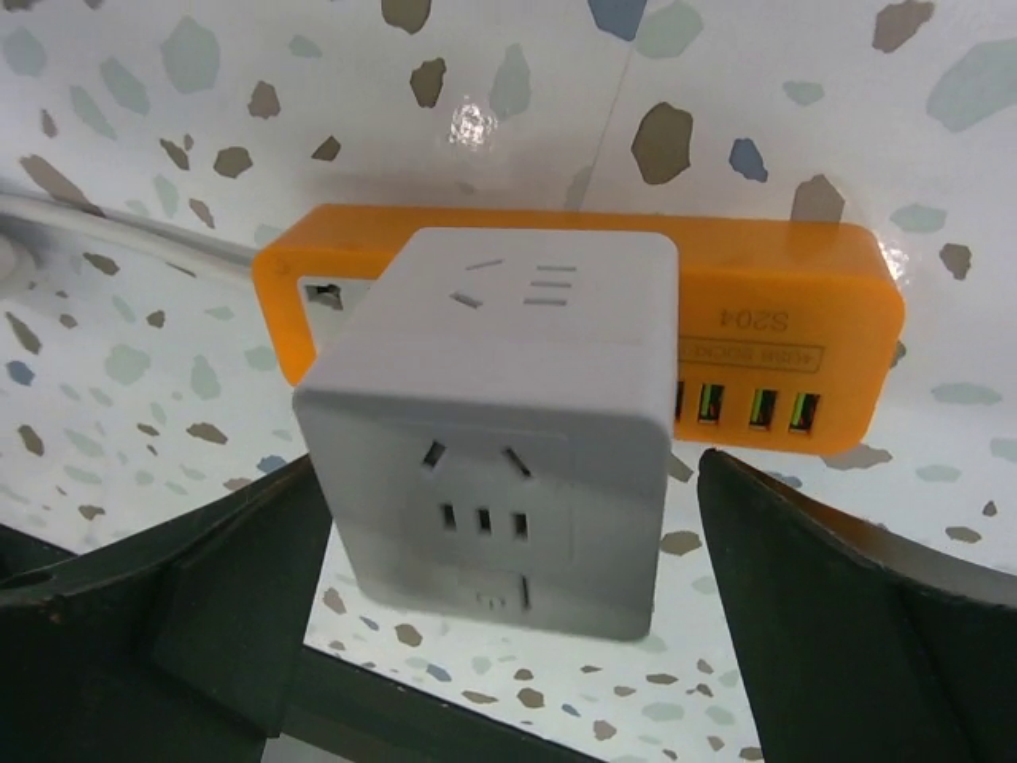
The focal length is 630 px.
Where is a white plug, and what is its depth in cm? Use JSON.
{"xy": [485, 412], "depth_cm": 8.9}
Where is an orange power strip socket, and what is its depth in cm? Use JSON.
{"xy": [788, 305], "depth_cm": 13.3}
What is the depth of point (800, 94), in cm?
13.8
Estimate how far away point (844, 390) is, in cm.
14.1
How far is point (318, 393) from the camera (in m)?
0.094
